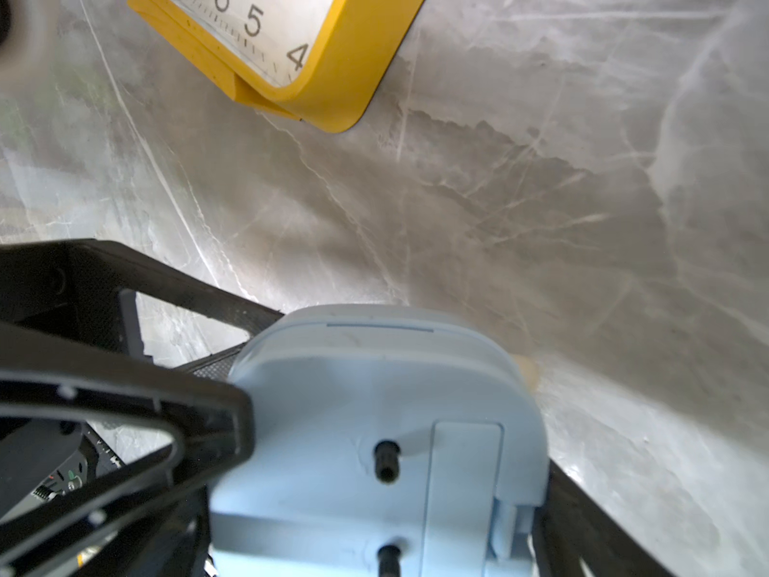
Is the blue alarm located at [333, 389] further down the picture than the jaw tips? No.
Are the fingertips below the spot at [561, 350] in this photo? Yes.
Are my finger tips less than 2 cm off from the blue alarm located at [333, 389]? No.
